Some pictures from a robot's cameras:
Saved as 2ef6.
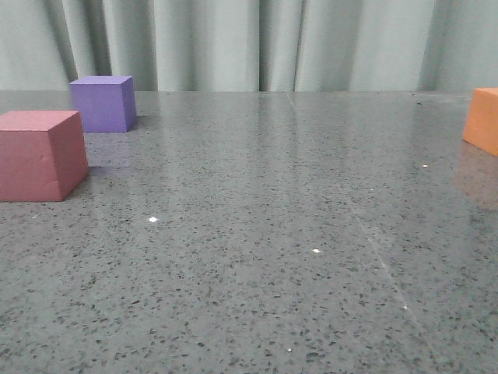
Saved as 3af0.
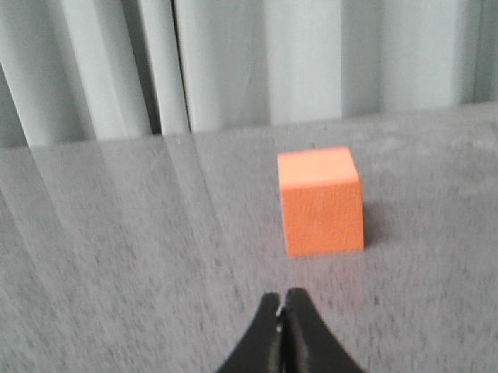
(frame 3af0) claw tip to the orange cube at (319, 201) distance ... 205 millimetres.
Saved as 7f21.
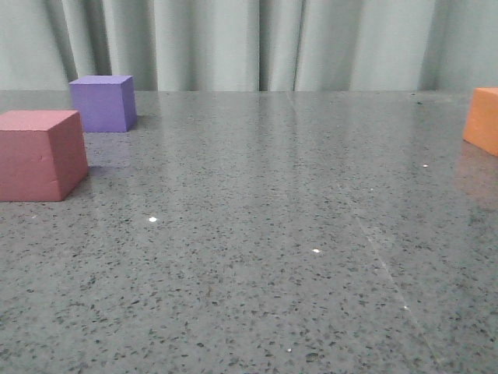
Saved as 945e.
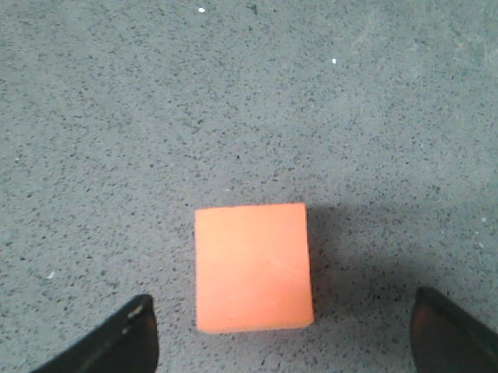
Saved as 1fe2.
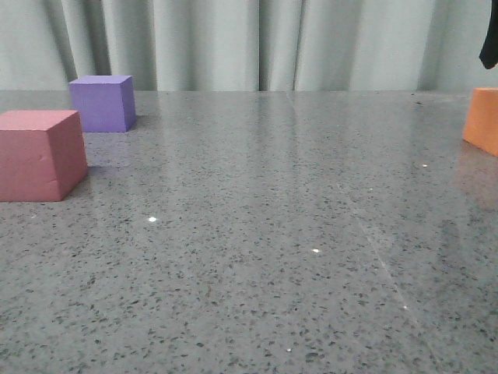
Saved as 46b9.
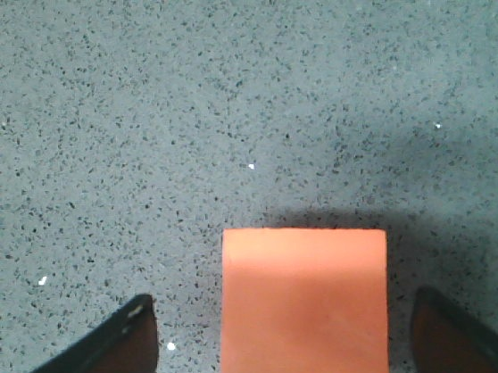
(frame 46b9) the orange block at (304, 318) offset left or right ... 4 millimetres to the right.
